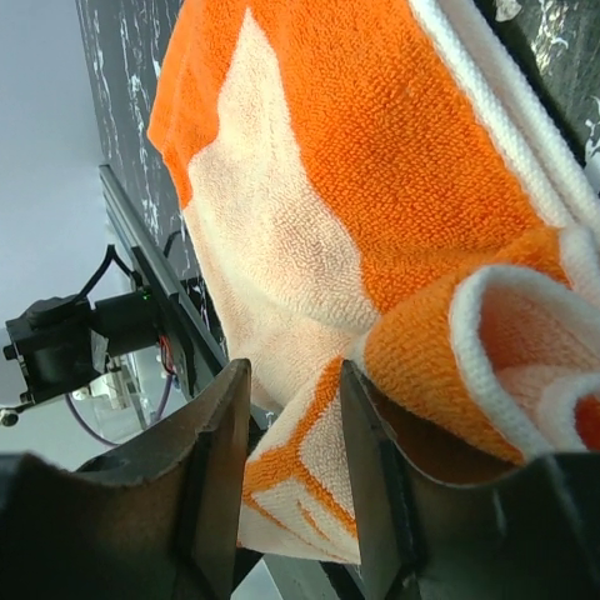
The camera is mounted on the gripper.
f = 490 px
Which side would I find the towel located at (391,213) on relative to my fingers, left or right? Right
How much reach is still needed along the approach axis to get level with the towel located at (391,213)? Roughly 2.1 cm
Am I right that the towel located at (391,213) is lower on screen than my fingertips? No
